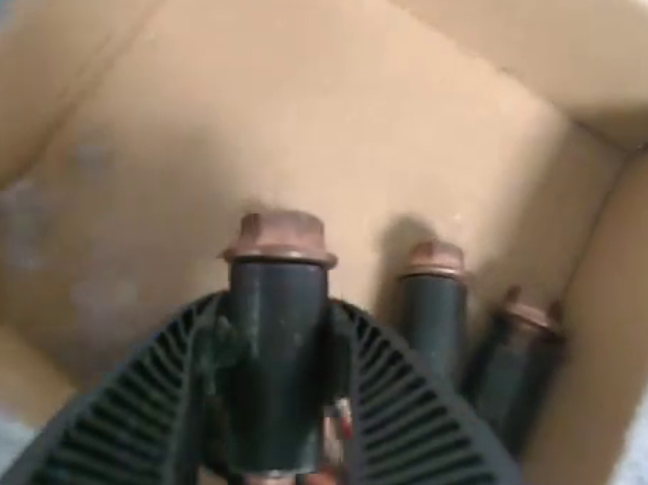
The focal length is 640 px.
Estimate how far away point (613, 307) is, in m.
0.16
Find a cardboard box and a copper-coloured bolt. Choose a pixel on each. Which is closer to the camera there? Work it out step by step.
Cardboard box: at (341, 36), depth ≈ 20.4 cm
Copper-coloured bolt: at (435, 258), depth ≈ 17.6 cm
Comparison: 17.6 < 20.4
Answer: copper-coloured bolt
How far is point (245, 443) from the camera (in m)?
0.12
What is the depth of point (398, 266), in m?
0.18
